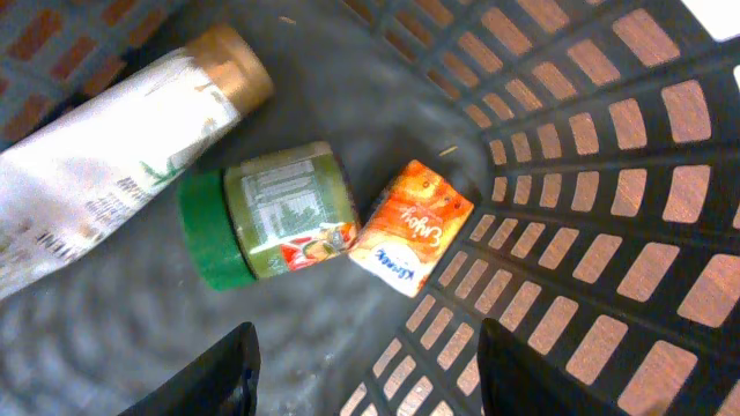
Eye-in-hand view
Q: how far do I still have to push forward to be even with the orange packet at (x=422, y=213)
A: 5.8 inches
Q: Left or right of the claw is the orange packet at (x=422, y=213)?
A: Right
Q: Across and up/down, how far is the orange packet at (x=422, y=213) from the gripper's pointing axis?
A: 1.3 inches right, 1.5 inches down
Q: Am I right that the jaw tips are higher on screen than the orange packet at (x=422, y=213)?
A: No
